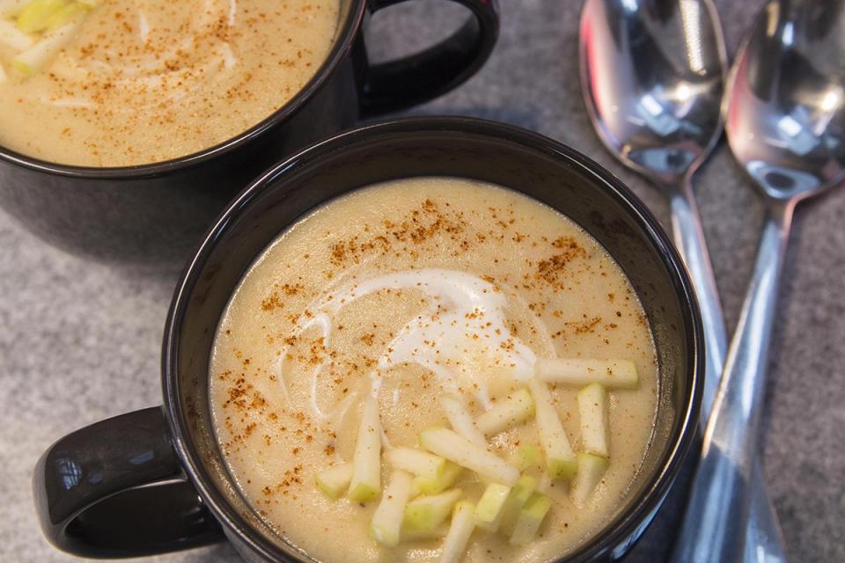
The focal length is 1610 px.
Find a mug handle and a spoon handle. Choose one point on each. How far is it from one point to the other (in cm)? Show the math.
Mug handle: at (119, 491), depth ≈ 34.7 cm
Spoon handle: at (701, 284), depth ≈ 43.0 cm
Difference across the image ≈ 14.7 cm
Depth difference = 43.0 − 34.7 = 8.3 cm
Straight-line distance = √(difference across the image² + depth difference²) = √(14.7² + 8.3²) = 16.9 cm
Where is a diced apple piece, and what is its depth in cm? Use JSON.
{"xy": [367, 455], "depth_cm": 35.1}
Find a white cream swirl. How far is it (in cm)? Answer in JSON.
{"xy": [434, 332], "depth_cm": 37.1}
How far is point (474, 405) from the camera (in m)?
0.361
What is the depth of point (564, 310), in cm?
37.2
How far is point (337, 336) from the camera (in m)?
0.372
